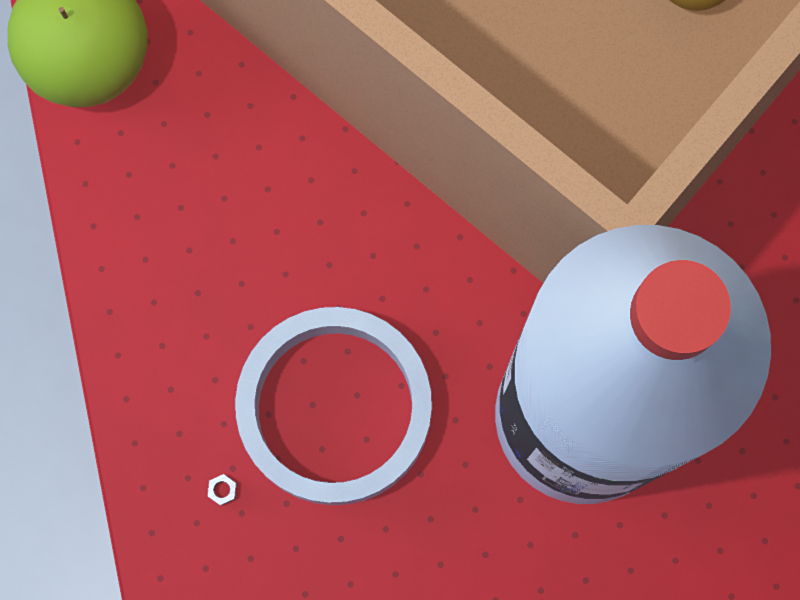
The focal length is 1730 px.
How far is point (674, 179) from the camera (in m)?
0.700
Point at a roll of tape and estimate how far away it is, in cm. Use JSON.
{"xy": [302, 332], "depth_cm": 83.8}
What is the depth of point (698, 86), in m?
0.881
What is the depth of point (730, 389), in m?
0.599
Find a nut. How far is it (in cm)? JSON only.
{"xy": [218, 481], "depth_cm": 84.3}
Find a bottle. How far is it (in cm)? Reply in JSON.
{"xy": [631, 364], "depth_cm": 57.7}
